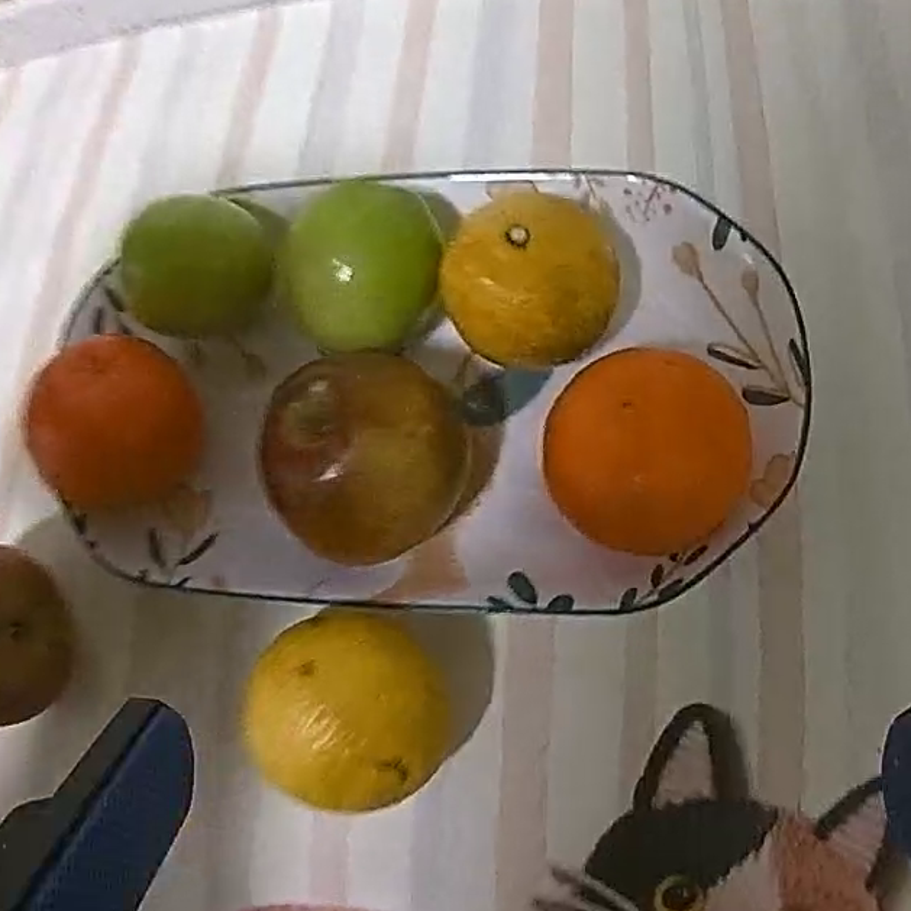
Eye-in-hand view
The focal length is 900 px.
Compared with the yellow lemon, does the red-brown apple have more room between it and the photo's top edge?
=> no
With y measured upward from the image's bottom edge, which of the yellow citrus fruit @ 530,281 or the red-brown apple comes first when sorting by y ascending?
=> the red-brown apple
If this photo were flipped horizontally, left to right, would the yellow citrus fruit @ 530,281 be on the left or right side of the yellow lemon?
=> left
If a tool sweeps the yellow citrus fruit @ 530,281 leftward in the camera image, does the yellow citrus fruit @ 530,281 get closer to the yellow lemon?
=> yes
